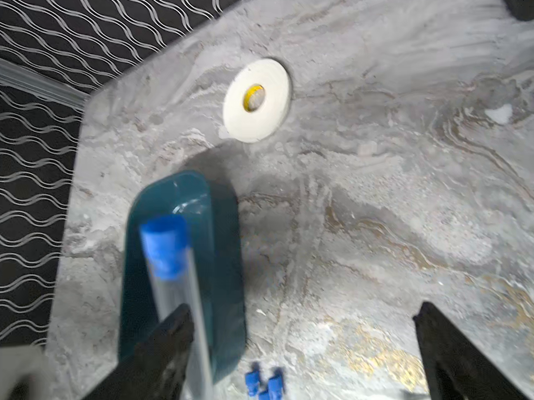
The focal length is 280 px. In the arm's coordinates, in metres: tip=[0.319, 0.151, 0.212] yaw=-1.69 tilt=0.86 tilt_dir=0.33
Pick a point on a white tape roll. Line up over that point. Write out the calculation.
White tape roll: at (259, 90)
Going straight down, the gripper lands at: (401, 277)
Offset right in the picture ≈ -0.186 m
Offset up in the picture ≈ 0.241 m
Picture right, in the arm's axes = (cos(yaw), sin(yaw)) = (cos(-1.69), sin(-1.69)) = (-0.119, -0.993)
Picture up, in the arm's axes = (-sin(yaw), cos(yaw)) = (0.993, -0.119)
Move = offset right × picture right + offset up × picture up = -0.186 × (-0.119, -0.993) + 0.241 × (0.993, -0.119) = (0.261, 0.156) m
Goal = tip + move = (0.319, 0.151) + (0.261, 0.156) = (0.580, 0.307) m
Length of the move = √(0.261² + 0.156²) = 0.304 m
Lined up already (within 0.02 m)? 0.304 ≥ 0.02, so no
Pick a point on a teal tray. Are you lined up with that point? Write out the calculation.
Teal tray: at (185, 194)
Going straight down, the gripper lands at: (401, 277)
Offset right in the picture ≈ -0.303 m
Offset up in the picture ≈ 0.098 m
Picture right, in the arm's axes = (cos(yaw), sin(yaw)) = (cos(-1.69), sin(-1.69)) = (-0.119, -0.993)
Picture up, in the arm's axes = (-sin(yaw), cos(yaw)) = (0.993, -0.119)
Move = offset right × picture right + offset up × picture up = -0.303 × (-0.119, -0.993) + 0.098 × (0.993, -0.119) = (0.133, 0.289) m
Goal = tip + move = (0.319, 0.151) + (0.133, 0.289) = (0.452, 0.440) m
Length of the move = √(0.133² + 0.289²) = 0.318 m
Lined up (within 0.02 m)? 0.318 ≥ 0.02, so no
